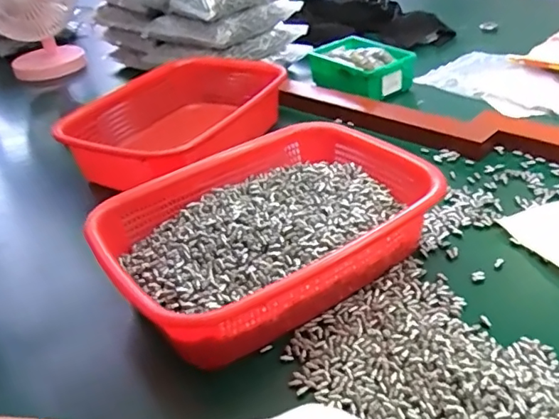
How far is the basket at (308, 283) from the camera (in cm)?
50.5
